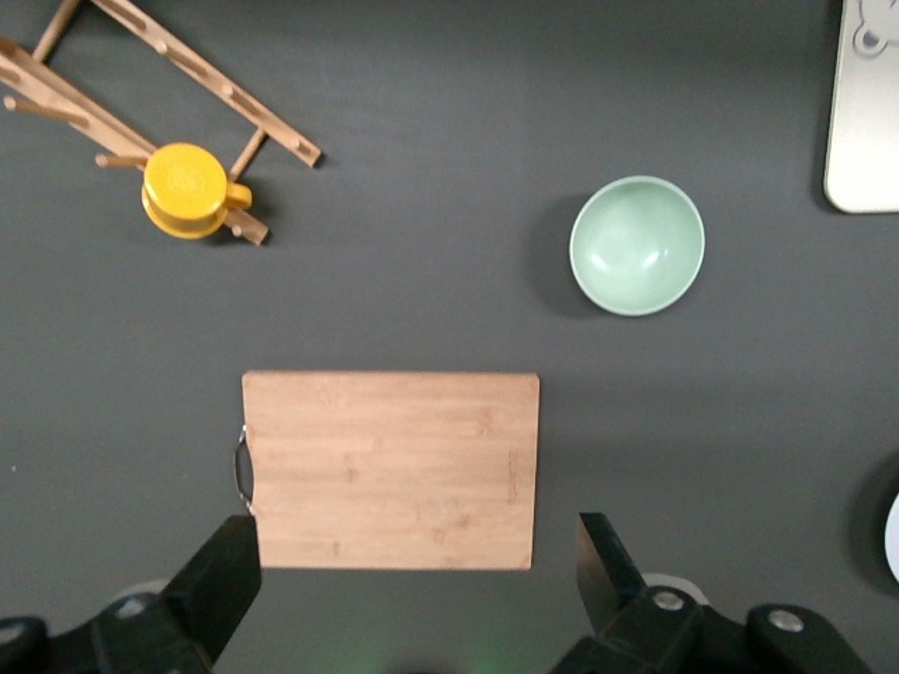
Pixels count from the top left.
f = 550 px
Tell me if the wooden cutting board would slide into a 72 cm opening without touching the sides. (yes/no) yes
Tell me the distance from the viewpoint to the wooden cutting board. 62.1 cm
